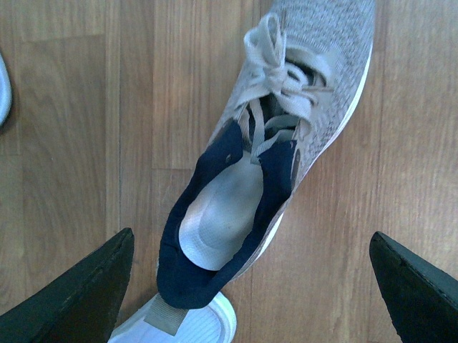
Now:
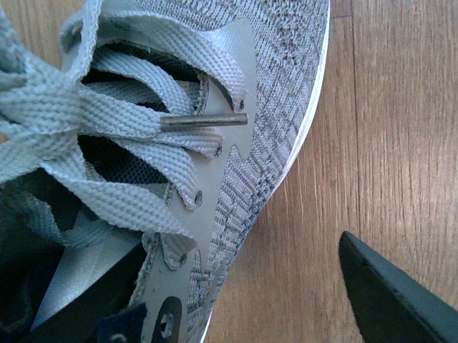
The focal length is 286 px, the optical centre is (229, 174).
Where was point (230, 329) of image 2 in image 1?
[290, 232]
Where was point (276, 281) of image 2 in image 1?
[322, 204]
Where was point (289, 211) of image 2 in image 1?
[335, 162]
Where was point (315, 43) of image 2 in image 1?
[362, 64]
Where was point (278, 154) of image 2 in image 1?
[338, 116]
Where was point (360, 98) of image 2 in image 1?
[385, 99]
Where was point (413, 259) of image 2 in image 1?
[410, 199]
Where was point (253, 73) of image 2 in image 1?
[334, 74]
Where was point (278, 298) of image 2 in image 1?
[322, 215]
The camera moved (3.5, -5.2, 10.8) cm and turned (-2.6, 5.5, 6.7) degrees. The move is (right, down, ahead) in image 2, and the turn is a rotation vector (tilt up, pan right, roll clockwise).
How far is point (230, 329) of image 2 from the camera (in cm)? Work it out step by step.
Match in image 1: (290, 232)
Lens distortion: small
Corrected for the turn = (290, 232) rotated by (2.6, -5.5, -6.7) degrees = (267, 212)
Shift in y = 212 - 329 = -117 px
Pixels from centre = 212 - 174 = 38 px
Depth = (focal length · move down - pixels from centre · move ahead) / shift = (286 · (-5.2) - 38 · 10.8) / (-117) = (-1487.2 - 410.4) / (-117) = -1897.6 / (-117) = 16.2 cm
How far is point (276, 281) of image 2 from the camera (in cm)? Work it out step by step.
Match in image 1: (322, 204)
Lens distortion: small
Corrected for the turn = (322, 204) rotated by (2.6, -5.5, -6.7) degrees = (294, 181)
Shift in y = 181 - 281 = -100 px
Pixels from centre = 181 - 174 = 7 px
Depth = (focal length · move down - pixels from centre · move ahead) / shift = (286 · (-5.2) - 7 · 10.8) / (-100) = (-1487.2 - 75.6) / (-100) = -1562.8 / (-100) = 15.6 cm
